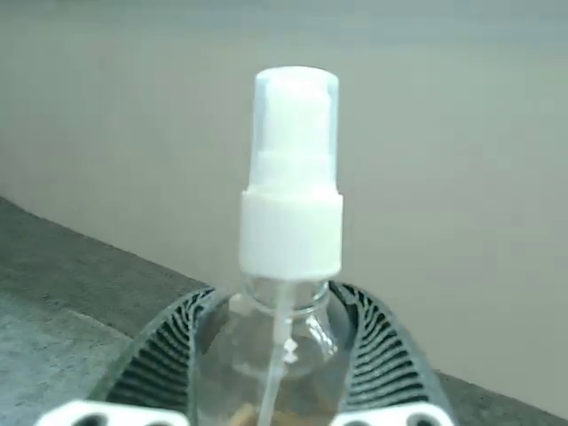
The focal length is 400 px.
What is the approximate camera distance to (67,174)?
16.56 inches

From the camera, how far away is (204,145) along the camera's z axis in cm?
32.8

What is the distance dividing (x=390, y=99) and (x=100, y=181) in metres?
0.294

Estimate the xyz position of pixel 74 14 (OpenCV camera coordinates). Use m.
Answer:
(-0.201, -0.182, 0.367)

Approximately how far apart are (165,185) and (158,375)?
0.960 ft

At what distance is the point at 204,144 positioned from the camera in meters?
0.328

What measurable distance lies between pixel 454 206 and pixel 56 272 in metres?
0.326

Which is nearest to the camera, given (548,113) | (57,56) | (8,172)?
(548,113)

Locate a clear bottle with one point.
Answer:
(264,364)

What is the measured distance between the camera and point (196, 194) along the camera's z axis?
0.344 metres

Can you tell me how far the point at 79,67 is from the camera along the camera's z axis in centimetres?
37.8

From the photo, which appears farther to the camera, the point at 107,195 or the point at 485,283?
the point at 107,195

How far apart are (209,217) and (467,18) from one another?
234 millimetres

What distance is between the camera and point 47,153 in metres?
0.430

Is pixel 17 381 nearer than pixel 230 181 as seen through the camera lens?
Yes

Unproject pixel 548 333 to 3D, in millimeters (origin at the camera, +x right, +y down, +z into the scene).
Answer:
(150, 71, 237)

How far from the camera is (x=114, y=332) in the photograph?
0.909 feet

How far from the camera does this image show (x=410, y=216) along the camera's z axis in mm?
261
